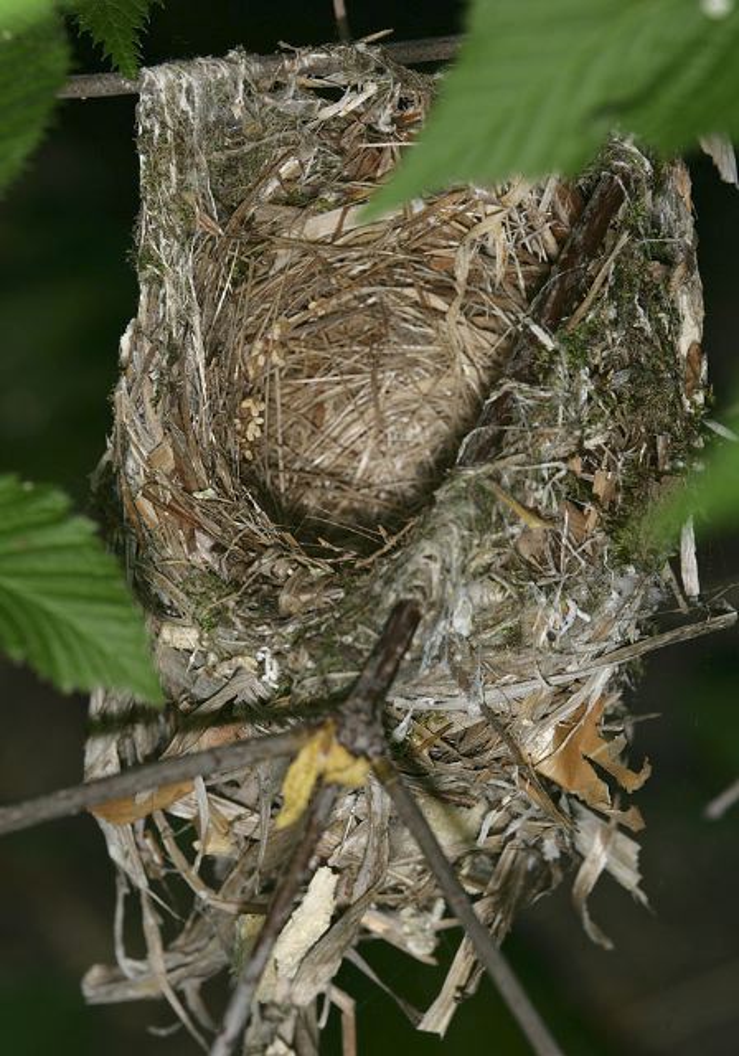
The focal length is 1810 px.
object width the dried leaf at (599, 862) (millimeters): 7
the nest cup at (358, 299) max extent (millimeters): 62
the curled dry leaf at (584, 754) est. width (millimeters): 9
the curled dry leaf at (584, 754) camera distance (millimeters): 203
